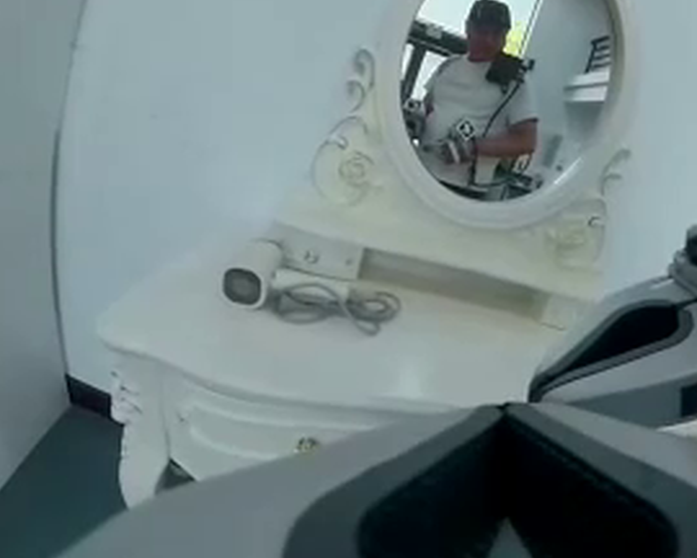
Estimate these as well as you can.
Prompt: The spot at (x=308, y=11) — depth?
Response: around 0.686 metres

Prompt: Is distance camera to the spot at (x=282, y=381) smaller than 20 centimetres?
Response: no

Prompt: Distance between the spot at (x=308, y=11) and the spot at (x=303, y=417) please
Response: around 0.710 metres

